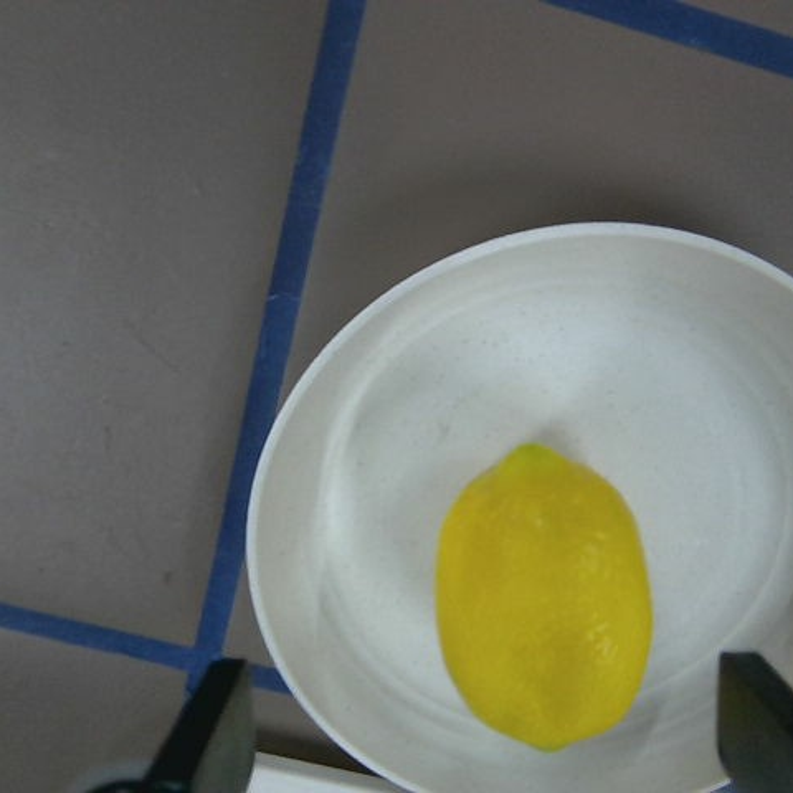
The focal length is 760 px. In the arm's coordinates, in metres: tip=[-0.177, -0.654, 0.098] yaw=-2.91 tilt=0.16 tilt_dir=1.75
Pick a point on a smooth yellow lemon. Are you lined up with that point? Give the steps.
Smooth yellow lemon: pixel (544, 595)
Going straight down, the gripper lands at: (471, 582)
Gap right in the image ≈ 0.017 m
Gap up in the image ≈ 0.000 m
Image right, in the arm's axes = (cos(yaw), sin(yaw)) = (cos(-2.91), sin(-2.91)) = (-0.973, -0.230)
Image up, in the arm's axes = (-sin(yaw), cos(yaw)) = (0.230, -0.973)
Move = gap right × image right + gap up × image up = 0.017 × (-0.973, -0.230) + 0.000 × (0.230, -0.973) = (-0.017, -0.004) m
Target = tip + move = (-0.177, -0.654) + (-0.017, -0.004) = (-0.194, -0.658) m
Length of the move = √((-0.017)² + (-0.004)²) = 0.017 m
Lined up (within 0.02 m)? 0.017 < 0.02, so yes
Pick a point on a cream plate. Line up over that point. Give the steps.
Cream plate: pixel (385, 498)
Going straight down, the gripper lands at: (471, 582)
Gap right in the image ≈ -0.026 m
Gap up in the image ≈ 0.003 m
Image right, in the arm's axes = (cos(yaw), sin(yaw)) = (cos(-2.91), sin(-2.91)) = (-0.973, -0.230)
Image up, in the arm's axes = (-sin(yaw), cos(yaw)) = (0.230, -0.973)
Move = gap right × image right + gap up × image up = -0.026 × (-0.973, -0.230) + 0.003 × (0.230, -0.973) = (0.026, 0.003) m
Target = tip + move = (-0.177, -0.654) + (0.026, 0.003) = (-0.151, -0.651) m
Length of the move = √(0.026² + 0.003²) = 0.026 m
Lined up before the move (within 0.02 m)? 0.026 ≥ 0.02, so no
